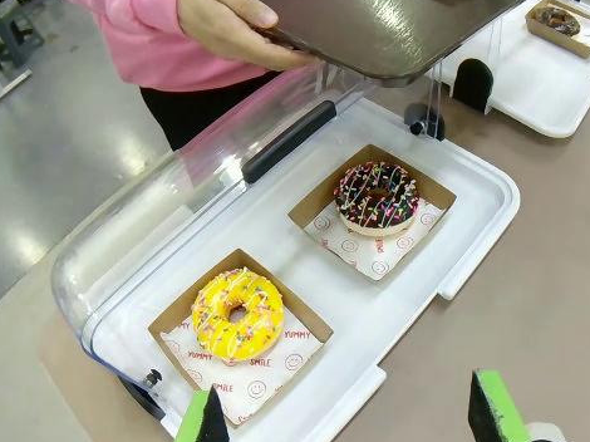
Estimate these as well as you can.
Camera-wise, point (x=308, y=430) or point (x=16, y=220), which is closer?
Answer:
point (x=308, y=430)
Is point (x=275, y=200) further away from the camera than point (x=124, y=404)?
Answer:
yes
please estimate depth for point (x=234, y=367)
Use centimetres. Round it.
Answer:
about 43 cm
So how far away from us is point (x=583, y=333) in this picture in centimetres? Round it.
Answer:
about 41 cm
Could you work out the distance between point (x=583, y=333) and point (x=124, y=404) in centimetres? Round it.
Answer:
about 50 cm
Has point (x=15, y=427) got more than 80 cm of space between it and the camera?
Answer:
yes
